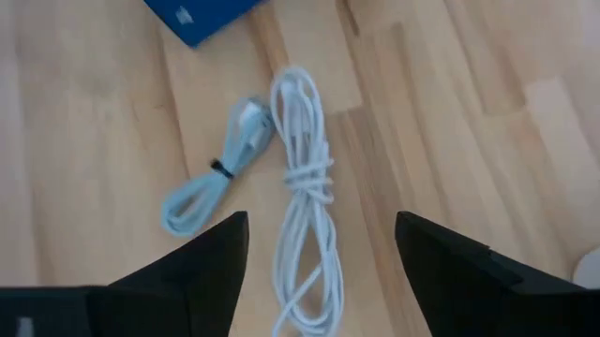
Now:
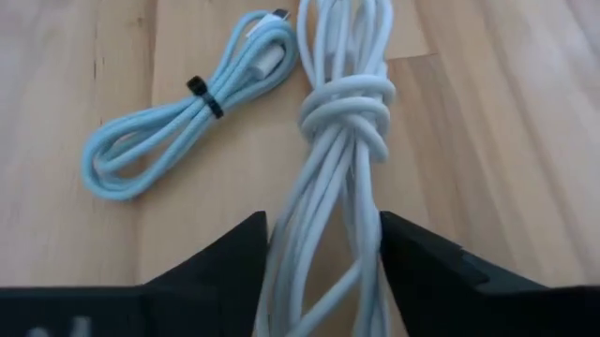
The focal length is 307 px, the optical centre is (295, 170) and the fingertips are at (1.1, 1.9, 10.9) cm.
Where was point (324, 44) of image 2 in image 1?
[289, 129]
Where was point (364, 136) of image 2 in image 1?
[316, 199]
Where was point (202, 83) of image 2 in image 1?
[219, 164]
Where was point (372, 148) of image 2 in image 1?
[320, 202]
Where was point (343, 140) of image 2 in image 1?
[305, 200]
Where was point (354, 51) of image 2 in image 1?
[307, 133]
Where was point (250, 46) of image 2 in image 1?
[243, 134]
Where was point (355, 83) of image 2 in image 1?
[305, 171]
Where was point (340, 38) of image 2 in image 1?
[297, 125]
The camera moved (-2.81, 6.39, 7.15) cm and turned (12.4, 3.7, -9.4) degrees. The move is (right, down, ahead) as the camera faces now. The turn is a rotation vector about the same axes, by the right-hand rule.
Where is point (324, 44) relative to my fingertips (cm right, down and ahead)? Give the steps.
Same point in image 1: (289, 129)
Lens distortion: small
With the camera's turn undone = (289, 129) rotated by (-12.4, -3.7, 9.4) degrees = (271, 193)
Shift in y = 193 - 44 = 149 px
Pixels from centre = 193 - 170 = 23 px
Depth = (focal length · move down - pixels from centre · move ahead) / shift = (307 · 6.39 - 23 · 7.15) / 149 = (1961.73 - 164.45) / 149 = 1797.28 / 149 = 12.1 cm
Right of the camera = (x - centre x) · depth / focal length = (324 - 295) · 12.1 / 307 = 1.1 cm
Down from the camera = (y - centre y) · depth / focal length = (44 - 170) · 12.1 / 307 = -5.0 cm
Offset = (right, down, depth) - fingertips = (1.1, -5.0, 12.1) - (1.1, 1.9, 10.9) = (0.0, -6.9, 1.2) cm
Is that point where the fingertips would close? no
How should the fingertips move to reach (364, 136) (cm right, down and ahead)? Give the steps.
Same point in image 1: (316, 199)
Lens distortion: small
With the camera's turn undone = (316, 199) rotated by (-12.4, -3.7, 9.4) degrees = (286, 270)
Shift in y = 270 - 136 = 134 px
Pixels from centre = 270 - 170 = 100 px
Depth = (focal length · move down - pixels from centre · move ahead) / shift = (307 · 6.39 - 100 · 7.15) / 134 = (1961.73 - 715) / 134 = 1246.73 / 134 = 9.3 cm
Right of the camera = (x - centre x) · depth / focal length = (364 - 295) · 9.3 / 307 = 2.1 cm
Down from the camera = (y - centre y) · depth / focal length = (136 - 170) · 9.3 / 307 = -1.0 cm
Offset = (right, down, depth) - fingertips = (2.1, -1.0, 9.3) - (1.1, 1.9, 10.9) = (1.0, -2.9, -1.6) cm
Is that point where the fingertips would close? no
